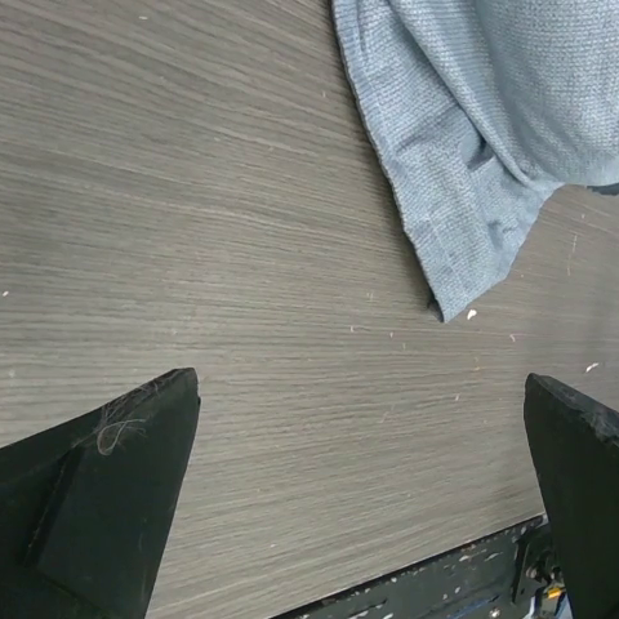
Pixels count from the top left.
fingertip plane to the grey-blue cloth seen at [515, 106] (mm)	224
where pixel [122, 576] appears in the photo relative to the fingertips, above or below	below
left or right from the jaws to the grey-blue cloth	right
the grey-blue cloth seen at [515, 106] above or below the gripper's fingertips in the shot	above
